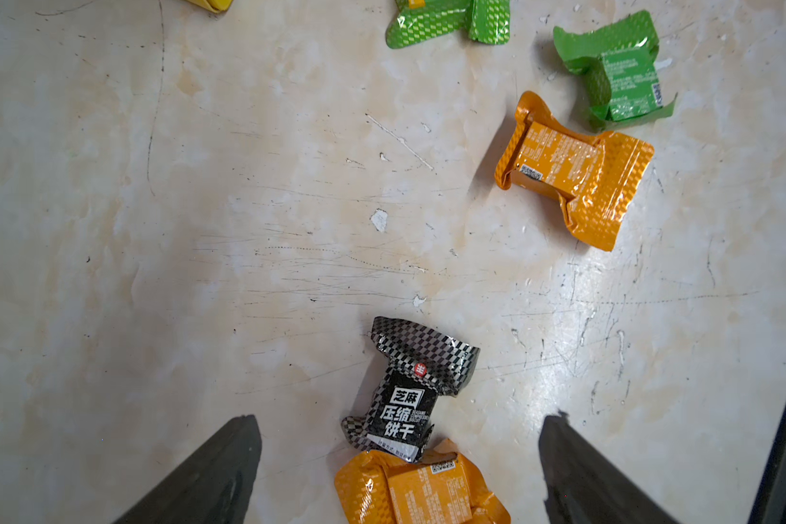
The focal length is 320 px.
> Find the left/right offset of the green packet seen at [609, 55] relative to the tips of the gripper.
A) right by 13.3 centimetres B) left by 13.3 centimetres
A
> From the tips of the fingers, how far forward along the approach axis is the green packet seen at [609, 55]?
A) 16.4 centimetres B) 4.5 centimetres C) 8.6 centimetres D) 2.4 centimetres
A
